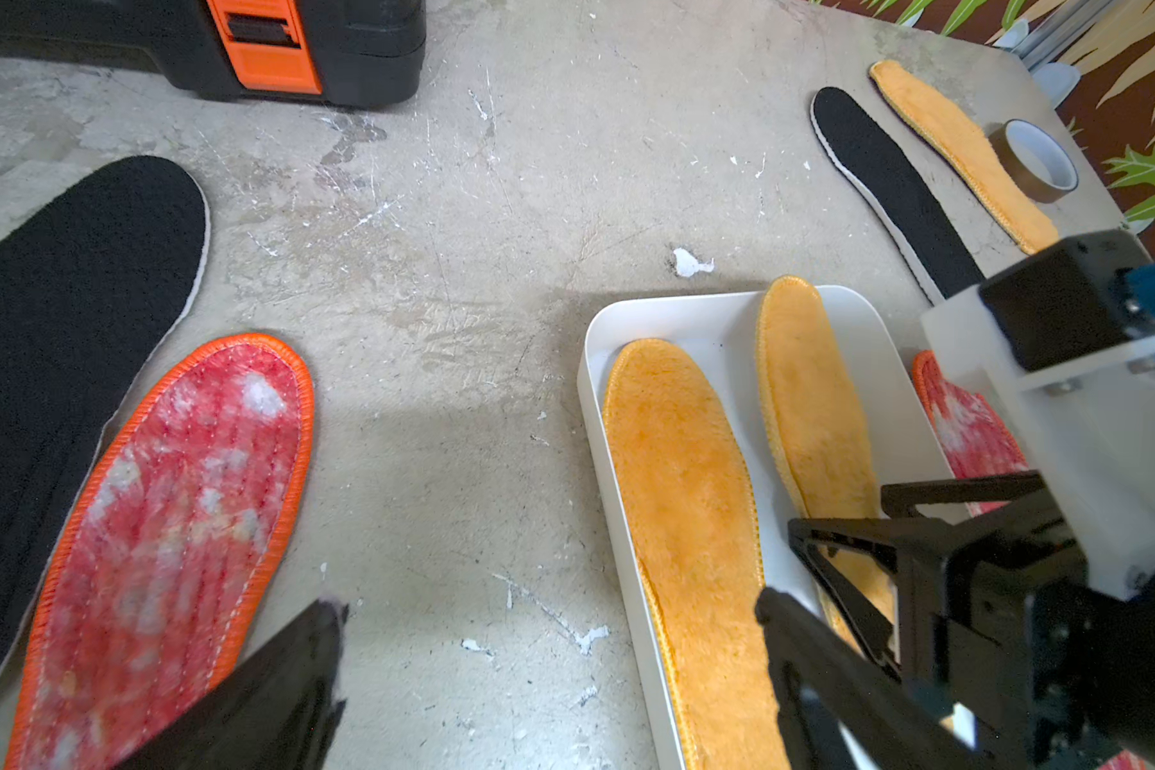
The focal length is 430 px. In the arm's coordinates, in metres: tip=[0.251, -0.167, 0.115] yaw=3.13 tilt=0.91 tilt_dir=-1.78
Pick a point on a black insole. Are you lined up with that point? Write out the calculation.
Black insole: at (74, 298)
Going straight down, the gripper lands at: (501, 603)
Gap right in the picture ≈ -0.193 m
Gap up in the picture ≈ 0.114 m
Picture right, in the arm's axes = (cos(yaw), sin(yaw)) = (cos(3.13), sin(3.13)) = (-1.000, 0.012)
Picture up, in the arm's axes = (-sin(yaw), cos(yaw)) = (-0.012, -1.000)
Move = gap right * picture right + gap up * picture up = -0.193 * (-1.000, 0.012) + 0.114 * (-0.012, -1.000) = (0.192, -0.116) m
New position = tip + move = (0.251, -0.167) + (0.192, -0.116) = (0.443, -0.283) m
Distance to move = sqrt(0.192^2 + (-0.116)^2) = 0.224 m
Lined up (within 0.02 m)? 0.224 >= 0.02, so no
